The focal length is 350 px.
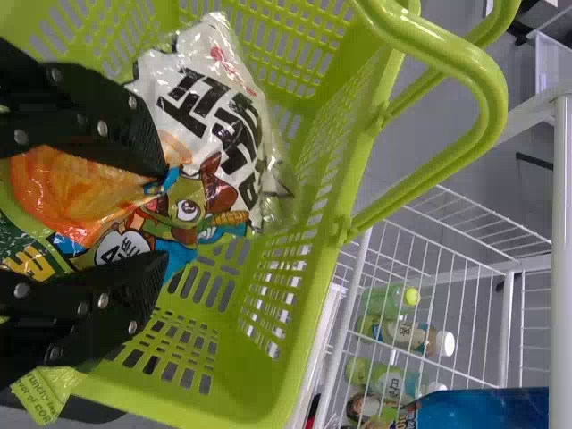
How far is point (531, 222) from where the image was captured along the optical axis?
1.568 m

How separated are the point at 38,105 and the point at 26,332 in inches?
2.84

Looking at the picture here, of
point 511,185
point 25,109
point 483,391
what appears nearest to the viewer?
point 25,109

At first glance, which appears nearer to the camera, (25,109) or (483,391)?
(25,109)

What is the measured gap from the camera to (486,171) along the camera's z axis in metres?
1.557

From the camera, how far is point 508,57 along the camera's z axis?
1780mm

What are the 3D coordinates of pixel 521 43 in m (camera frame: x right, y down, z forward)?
(1.221, -0.895, 1.840)

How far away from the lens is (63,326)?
0.119 meters

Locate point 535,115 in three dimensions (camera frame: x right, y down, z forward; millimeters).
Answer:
(194, -77, 275)

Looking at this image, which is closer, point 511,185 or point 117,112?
point 117,112

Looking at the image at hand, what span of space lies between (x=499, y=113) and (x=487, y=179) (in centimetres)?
164.3

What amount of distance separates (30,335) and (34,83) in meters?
0.079

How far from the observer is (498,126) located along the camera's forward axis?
0.122 metres

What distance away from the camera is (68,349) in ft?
0.384

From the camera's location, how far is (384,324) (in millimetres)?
661

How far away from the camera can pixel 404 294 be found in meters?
0.636

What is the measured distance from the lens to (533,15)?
6.055ft

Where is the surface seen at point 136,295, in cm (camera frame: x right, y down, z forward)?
(-6.7, 3.6, 15.2)

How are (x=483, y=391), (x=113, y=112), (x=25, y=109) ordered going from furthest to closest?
1. (x=483, y=391)
2. (x=113, y=112)
3. (x=25, y=109)

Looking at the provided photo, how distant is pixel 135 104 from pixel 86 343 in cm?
9.2

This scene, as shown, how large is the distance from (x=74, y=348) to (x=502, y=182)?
1789 mm

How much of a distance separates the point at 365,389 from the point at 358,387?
64 millimetres
